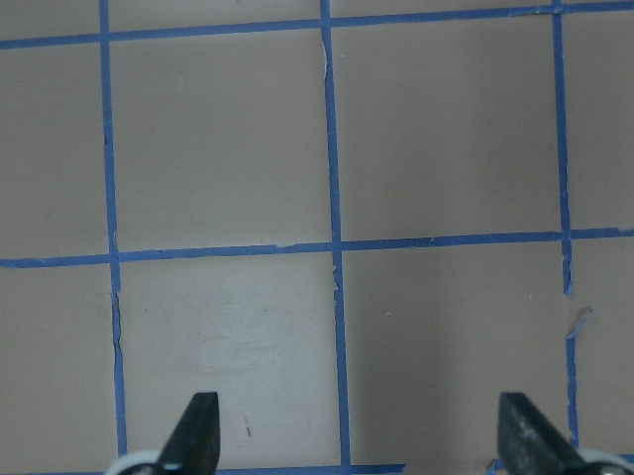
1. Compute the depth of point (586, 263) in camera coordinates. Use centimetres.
48.4 centimetres
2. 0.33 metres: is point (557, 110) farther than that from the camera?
yes
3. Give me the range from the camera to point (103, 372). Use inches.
19.6 inches
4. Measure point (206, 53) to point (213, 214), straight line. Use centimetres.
17.3 centimetres
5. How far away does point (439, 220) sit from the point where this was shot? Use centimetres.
48.8 centimetres
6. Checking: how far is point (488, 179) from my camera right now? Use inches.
19.2 inches
